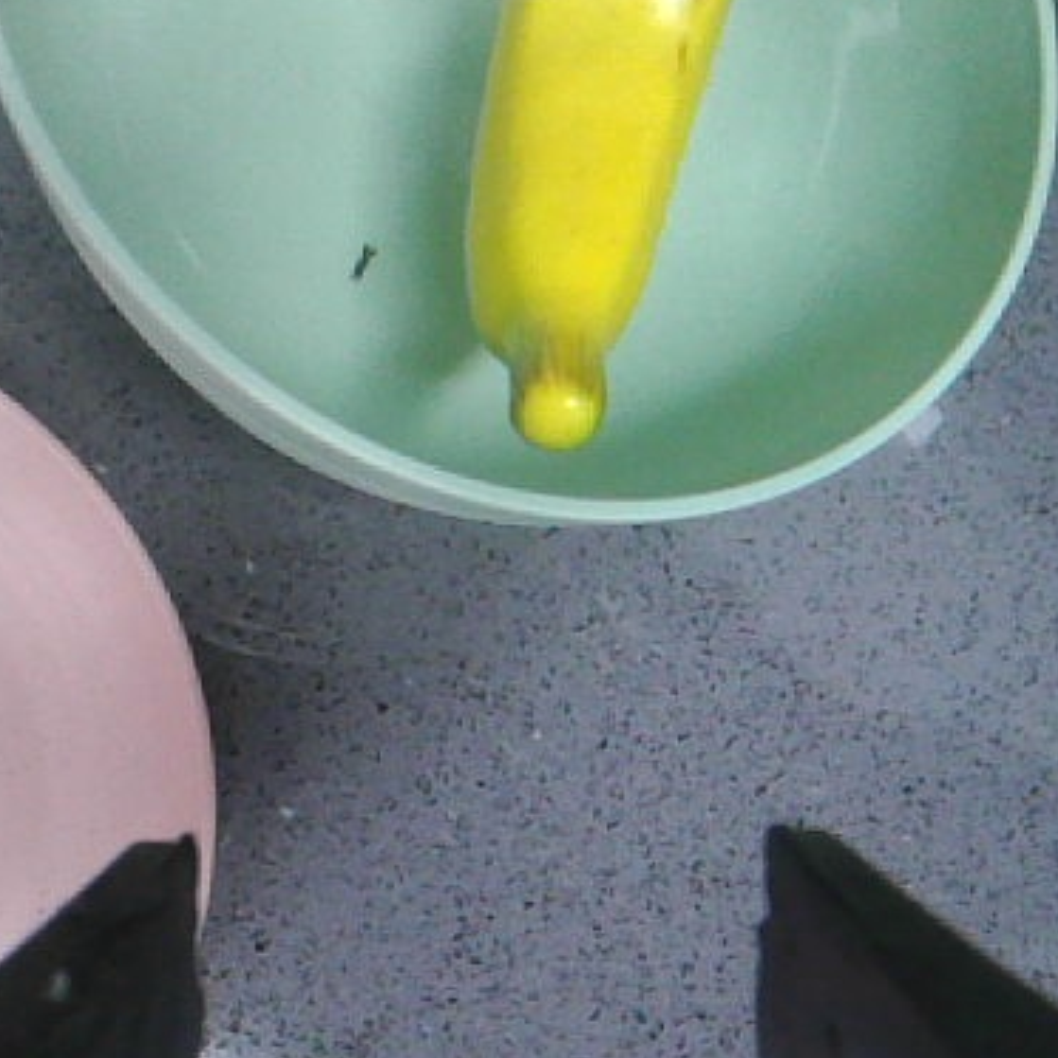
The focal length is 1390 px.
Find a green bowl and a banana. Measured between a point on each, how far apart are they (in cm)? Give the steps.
Green bowl: at (248, 148), depth ≈ 28.6 cm
Banana: at (602, 63), depth ≈ 23.3 cm
Offset in the image plane ≈ 6.8 cm
Depth offset = 28.6 - 23.3 = 5.3 cm
Straight-line distance = sqrt(offset in the image plane^2 + depth offset^2) = sqrt(6.8^2 + 5.3^2) = 8.6 cm
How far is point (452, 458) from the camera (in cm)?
26.9
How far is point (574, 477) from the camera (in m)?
0.258
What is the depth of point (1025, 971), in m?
0.343
